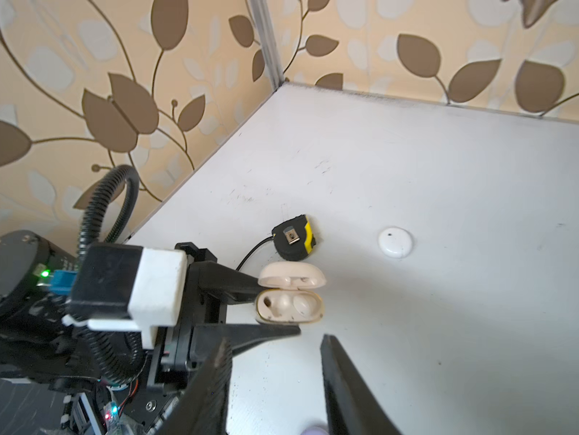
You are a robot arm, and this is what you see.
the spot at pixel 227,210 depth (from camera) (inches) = 21.3
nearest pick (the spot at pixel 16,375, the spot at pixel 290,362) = spot at pixel 16,375
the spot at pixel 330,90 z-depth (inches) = 28.0
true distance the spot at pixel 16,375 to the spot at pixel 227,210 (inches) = 14.9
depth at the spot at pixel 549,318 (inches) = 12.6
